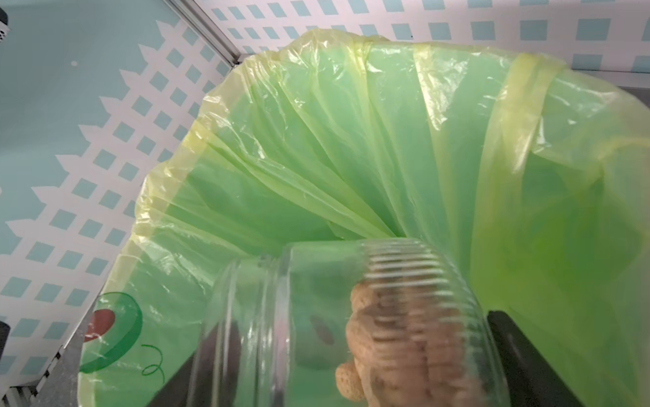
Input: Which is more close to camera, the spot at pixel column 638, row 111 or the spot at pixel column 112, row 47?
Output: The spot at pixel column 638, row 111
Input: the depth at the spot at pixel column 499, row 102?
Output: About 133 mm
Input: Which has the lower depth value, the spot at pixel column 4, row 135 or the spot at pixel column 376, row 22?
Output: The spot at pixel column 376, row 22
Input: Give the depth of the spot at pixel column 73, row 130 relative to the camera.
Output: About 629 mm
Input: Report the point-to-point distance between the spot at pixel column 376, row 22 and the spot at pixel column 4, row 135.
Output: About 622 mm
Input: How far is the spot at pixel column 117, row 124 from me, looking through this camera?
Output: About 678 mm
